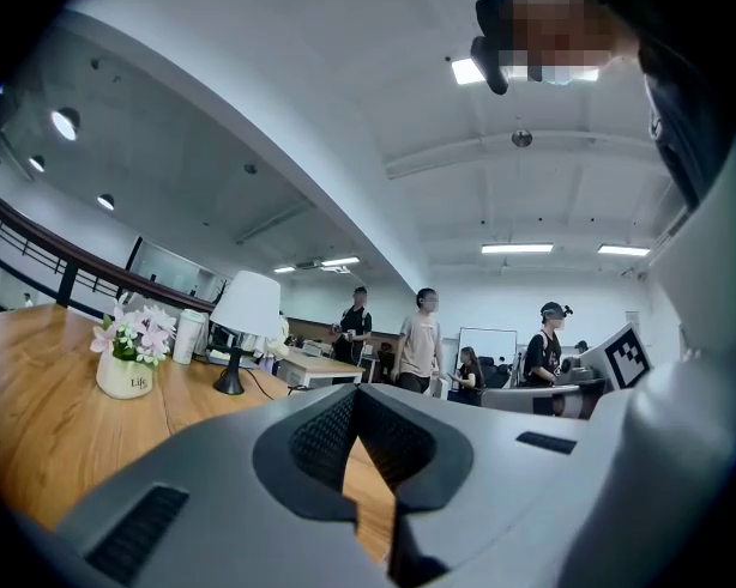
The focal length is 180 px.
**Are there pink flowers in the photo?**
Yes, there are pink flowers in a pot on the left.

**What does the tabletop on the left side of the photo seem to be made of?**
It seems to be made of wood.

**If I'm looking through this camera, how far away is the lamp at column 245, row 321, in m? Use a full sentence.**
The distance from the camera to the lamp at column 245, row 321 is 0.41 m.

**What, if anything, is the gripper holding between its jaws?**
The gripper doesn't appear to be holding anything.

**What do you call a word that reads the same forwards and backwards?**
A palindrome

